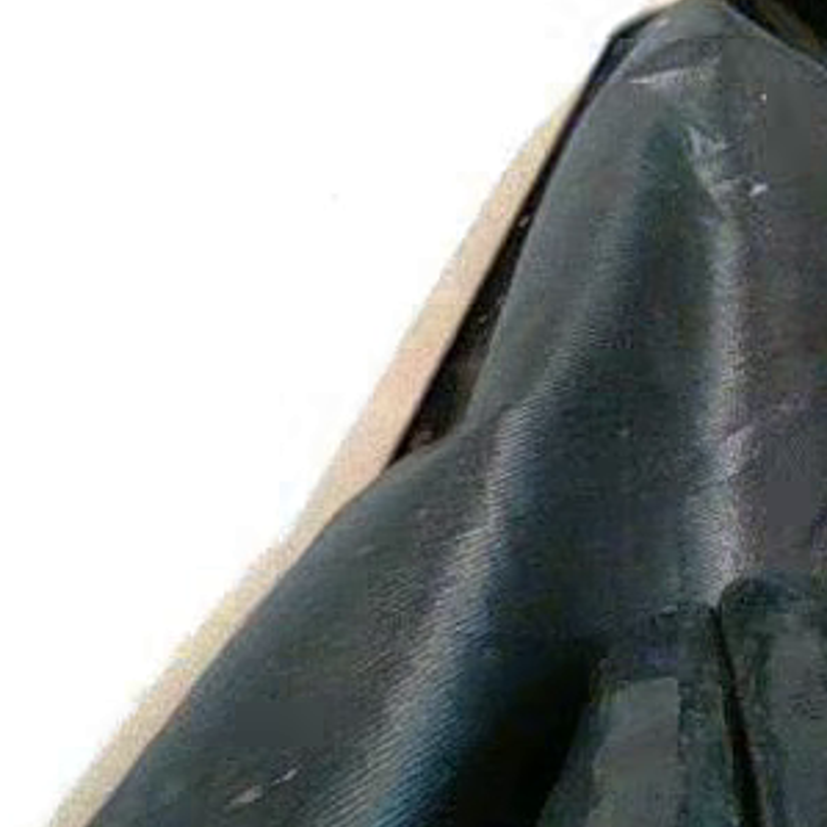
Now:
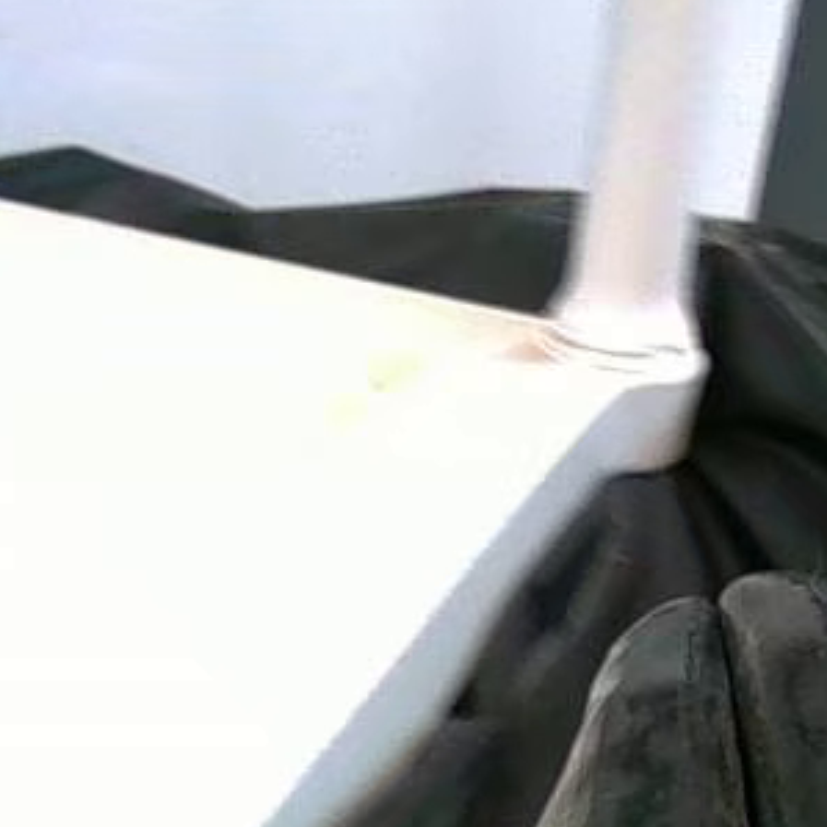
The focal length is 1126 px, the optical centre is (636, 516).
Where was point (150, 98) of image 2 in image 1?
out of view
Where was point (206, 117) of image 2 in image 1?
out of view
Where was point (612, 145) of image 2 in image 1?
out of view
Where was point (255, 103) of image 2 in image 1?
out of view
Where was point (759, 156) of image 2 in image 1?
out of view
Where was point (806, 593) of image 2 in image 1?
on the gripper
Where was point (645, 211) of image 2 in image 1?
out of view
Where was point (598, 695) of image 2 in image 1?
on the gripper
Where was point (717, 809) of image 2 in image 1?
on the gripper
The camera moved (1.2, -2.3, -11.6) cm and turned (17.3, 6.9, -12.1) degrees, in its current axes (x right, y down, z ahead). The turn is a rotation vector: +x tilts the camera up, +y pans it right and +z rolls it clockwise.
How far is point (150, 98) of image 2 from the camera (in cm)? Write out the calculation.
Same point in image 1: out of view, so can't triangulate
Depth by eye ~ 52.7 cm
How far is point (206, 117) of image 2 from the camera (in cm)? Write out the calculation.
Same point in image 1: out of view, so can't triangulate
Depth by eye ~ 53.5 cm
